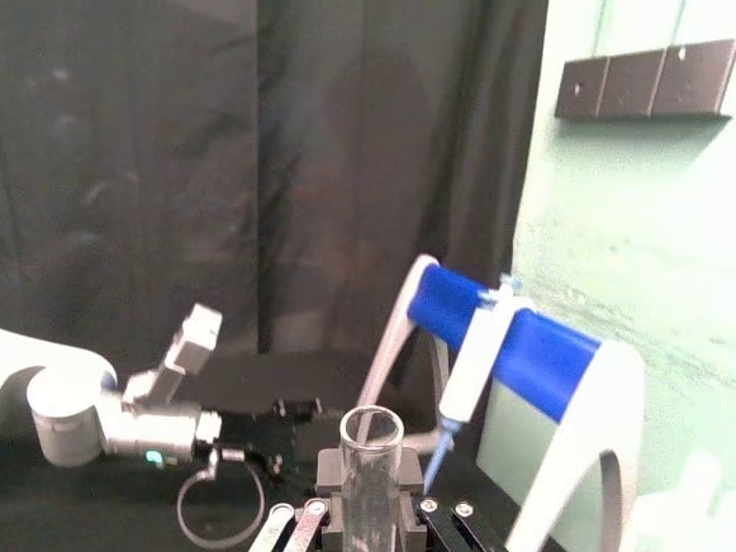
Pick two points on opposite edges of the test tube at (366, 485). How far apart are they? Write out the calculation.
Actual size ≈ 1.6 cm
Endpoints: (342, 485), (398, 485)
Size in pixels = 398 - 342 = 56 px
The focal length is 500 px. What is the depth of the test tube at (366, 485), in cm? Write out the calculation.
Depth = focal length · actual size / size in pixels = 500 · 1.6 / 56 = 14.3 cm
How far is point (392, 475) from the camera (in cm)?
13.9
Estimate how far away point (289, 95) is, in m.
0.802
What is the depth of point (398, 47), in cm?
82.4
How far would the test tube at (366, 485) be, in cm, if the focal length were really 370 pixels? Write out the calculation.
Depth = focal length · actual size / size in pixels = 370 · 1.6 / 56 = 10.6 cm
